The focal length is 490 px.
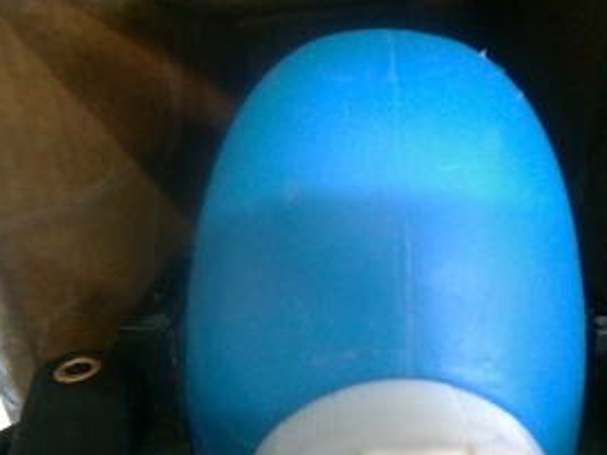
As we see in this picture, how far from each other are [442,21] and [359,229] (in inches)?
6.37

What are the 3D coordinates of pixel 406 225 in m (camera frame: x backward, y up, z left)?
(-0.065, 0.000, -0.014)

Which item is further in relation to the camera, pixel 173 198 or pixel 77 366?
pixel 173 198

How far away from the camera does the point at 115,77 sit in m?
0.092

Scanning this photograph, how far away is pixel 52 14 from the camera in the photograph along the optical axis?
0.074 meters

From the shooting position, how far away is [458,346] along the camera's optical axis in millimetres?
63

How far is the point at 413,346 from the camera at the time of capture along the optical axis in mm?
63

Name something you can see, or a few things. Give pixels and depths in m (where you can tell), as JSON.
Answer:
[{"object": "blue bottle", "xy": [393, 218], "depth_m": 0.065}, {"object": "white cap", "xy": [404, 453]}]

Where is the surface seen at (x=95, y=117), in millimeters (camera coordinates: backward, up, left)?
(-87, 19, 37)

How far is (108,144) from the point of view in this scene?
0.301 feet

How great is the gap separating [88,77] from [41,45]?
1.2cm

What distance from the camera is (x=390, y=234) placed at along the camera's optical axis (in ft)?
0.213

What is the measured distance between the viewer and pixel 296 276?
6.7cm

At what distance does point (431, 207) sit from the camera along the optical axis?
0.217 feet

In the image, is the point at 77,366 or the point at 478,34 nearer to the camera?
the point at 77,366

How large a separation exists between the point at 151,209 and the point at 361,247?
0.060 metres

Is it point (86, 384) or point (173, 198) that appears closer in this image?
point (86, 384)

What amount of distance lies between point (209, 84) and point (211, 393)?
0.093 metres
